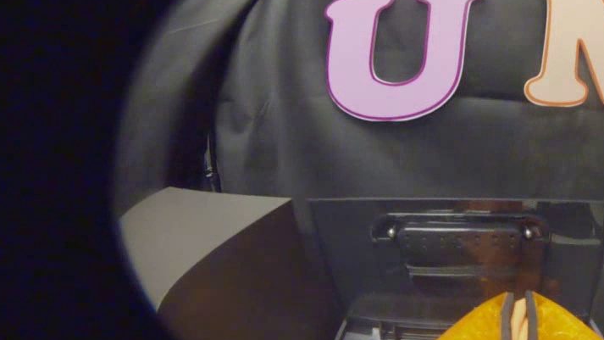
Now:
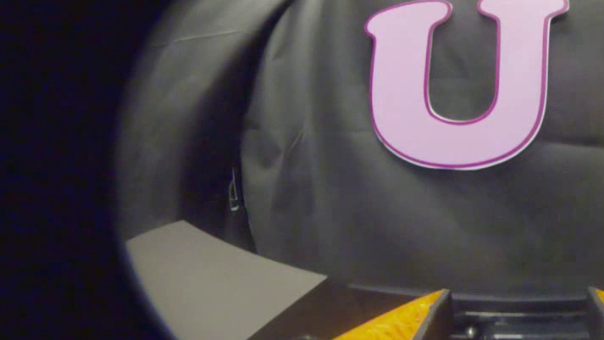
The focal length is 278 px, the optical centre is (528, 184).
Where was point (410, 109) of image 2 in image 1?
[358, 76]
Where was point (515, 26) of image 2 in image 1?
[442, 8]
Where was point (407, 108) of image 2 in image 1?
[356, 75]
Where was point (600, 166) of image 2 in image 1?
[509, 116]
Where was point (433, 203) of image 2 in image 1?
[376, 151]
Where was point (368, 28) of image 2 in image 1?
[327, 13]
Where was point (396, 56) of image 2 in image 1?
[348, 35]
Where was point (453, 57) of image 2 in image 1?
[394, 34]
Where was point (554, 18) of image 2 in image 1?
[474, 1]
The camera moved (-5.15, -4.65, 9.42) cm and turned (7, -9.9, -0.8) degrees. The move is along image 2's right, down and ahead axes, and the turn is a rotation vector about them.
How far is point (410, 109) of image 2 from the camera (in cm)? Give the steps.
Match in image 1: (358, 76)
Lens distortion: too large to triangulate
Depth: about 36.2 cm
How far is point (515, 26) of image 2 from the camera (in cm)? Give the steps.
Match in image 1: (442, 8)
Lens distortion: too large to triangulate
Depth: about 30.9 cm
